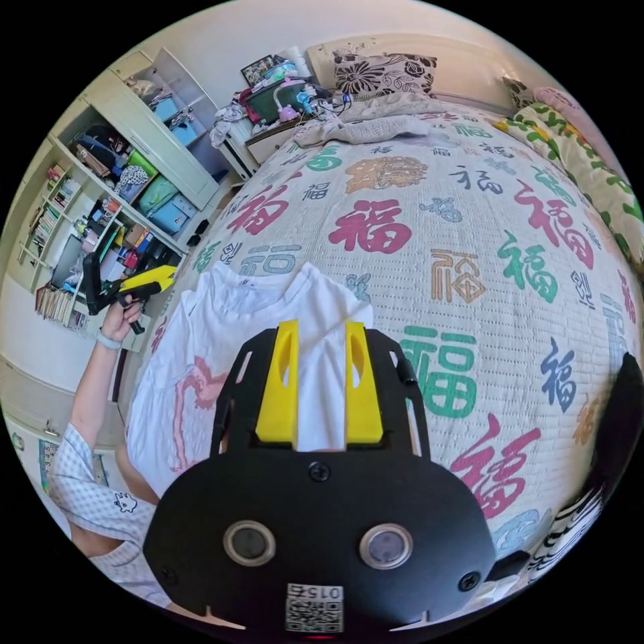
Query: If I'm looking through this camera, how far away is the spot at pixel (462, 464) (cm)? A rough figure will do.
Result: 12cm.
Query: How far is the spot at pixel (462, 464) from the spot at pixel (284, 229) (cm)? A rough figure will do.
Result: 44cm.
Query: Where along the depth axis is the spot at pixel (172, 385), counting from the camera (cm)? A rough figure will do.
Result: 31cm.
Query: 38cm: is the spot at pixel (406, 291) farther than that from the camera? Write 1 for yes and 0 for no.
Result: 0
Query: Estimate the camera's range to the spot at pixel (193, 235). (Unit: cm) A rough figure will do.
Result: 153cm.
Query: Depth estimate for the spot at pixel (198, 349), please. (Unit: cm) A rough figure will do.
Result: 30cm.
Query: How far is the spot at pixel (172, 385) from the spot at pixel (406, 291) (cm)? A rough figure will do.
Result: 46cm.
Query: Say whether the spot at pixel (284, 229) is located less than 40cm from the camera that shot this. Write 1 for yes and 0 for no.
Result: 1
